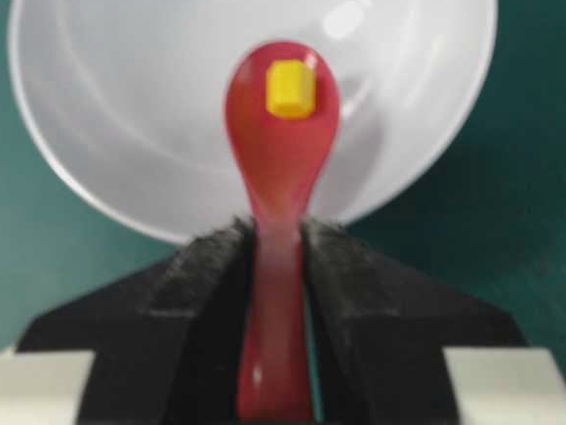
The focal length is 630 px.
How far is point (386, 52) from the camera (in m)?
0.235
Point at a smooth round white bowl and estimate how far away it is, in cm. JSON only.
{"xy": [126, 118], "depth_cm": 24.1}
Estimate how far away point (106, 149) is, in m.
0.230
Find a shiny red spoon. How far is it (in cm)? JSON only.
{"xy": [279, 158], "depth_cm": 17.5}
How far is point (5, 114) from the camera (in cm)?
28.1
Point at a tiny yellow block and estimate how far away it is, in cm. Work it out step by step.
Position in the image: (291, 89)
Edge pixels: (290, 119), (292, 60)
Size in pixels = sqrt((292 - 290)^2 + (119 - 60)^2) = 59 px
True size ≈ 1.8 cm
Depth = focal length * true size / size in pixels = 630 * 1.8 / 59 = 19.2 cm
